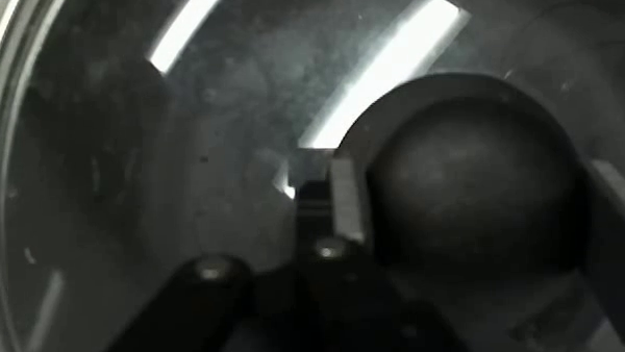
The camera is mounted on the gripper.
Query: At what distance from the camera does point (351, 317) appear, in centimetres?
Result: 10.4 centimetres
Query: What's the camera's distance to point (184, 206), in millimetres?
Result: 213 millimetres
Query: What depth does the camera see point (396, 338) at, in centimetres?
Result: 9.9 centimetres
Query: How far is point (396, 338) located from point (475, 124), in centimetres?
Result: 7.2 centimetres
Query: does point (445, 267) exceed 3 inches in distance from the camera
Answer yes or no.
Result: yes
